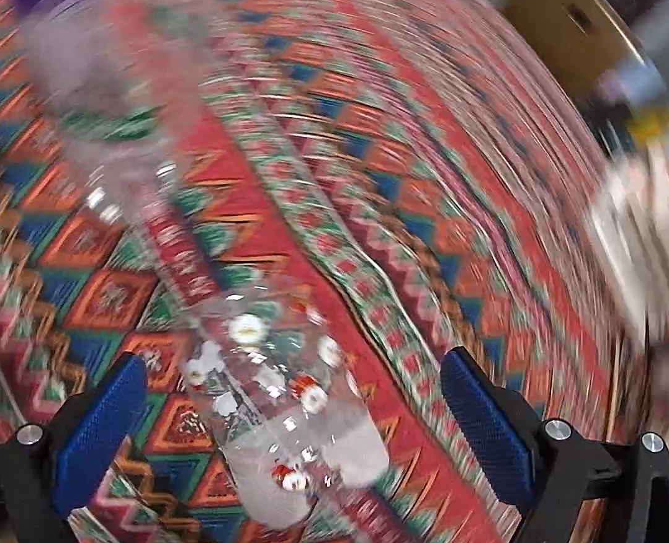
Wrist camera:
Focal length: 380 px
What's the additional depth of the spot at (449, 179) compared with the spot at (417, 322) (mm)? Reply in plain English. It's 54 mm deeper.
What's the camera-distance offset of the spot at (408, 243) beyond the spot at (77, 284) (mm)? Reply in plain English. The gap is 93 mm.
Compute the depth of the spot at (553, 268) in camera coordinates. [mm] Reply in plain English. It's roughly 318 mm from the lens.
how far away is the spot at (541, 287) from the camera in this shot
[mm] Reply in plain English. Depth: 301 mm.
Is the spot at (437, 105) more than 600 mm from where the picture was taken? nope
Give an estimate of the distance between the spot at (449, 179) and the spot at (437, 105). [mm] Reply in plain English. My estimate is 81 mm.
